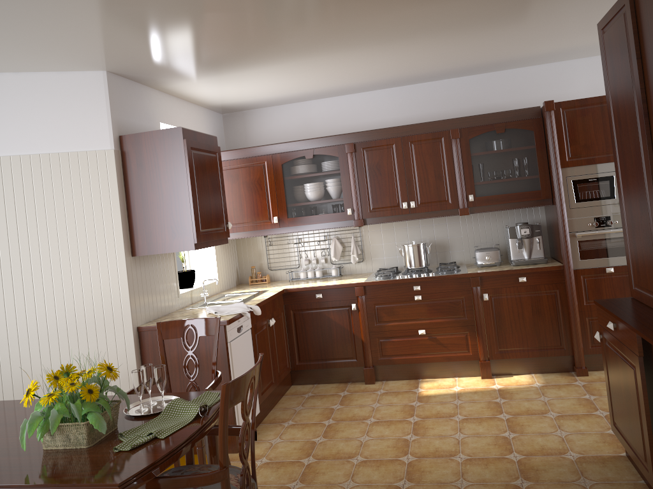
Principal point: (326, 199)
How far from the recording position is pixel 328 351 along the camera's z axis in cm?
459

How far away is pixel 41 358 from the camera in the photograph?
10.9ft

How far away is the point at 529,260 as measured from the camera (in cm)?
437

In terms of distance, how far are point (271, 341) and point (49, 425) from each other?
260cm

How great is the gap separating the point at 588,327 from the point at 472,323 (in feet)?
2.74

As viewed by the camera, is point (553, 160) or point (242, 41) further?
point (553, 160)

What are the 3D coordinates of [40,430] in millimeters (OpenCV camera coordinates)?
(-876, 707, 1726)

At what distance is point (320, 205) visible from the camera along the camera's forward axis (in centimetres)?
473

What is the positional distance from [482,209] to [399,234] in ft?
2.80

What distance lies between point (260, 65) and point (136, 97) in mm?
888

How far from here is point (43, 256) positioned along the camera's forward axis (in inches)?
132

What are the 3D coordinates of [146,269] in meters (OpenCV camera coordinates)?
(-1.20, 0.47, 3.76)

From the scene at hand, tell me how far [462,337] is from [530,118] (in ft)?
5.83

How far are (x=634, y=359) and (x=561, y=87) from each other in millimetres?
2991

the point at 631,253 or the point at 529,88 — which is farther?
the point at 529,88

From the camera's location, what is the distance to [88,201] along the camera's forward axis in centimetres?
347

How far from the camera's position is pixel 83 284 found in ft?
11.2

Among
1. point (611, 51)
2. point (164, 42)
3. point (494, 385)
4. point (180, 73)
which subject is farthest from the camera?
point (494, 385)

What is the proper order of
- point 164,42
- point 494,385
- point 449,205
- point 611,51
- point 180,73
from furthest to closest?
point 449,205
point 494,385
point 180,73
point 164,42
point 611,51

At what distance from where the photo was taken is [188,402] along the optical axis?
6.43 feet

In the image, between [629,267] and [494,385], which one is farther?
[494,385]

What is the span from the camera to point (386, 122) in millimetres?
5066

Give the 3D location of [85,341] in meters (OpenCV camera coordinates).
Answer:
(-1.46, 0.86, 3.41)
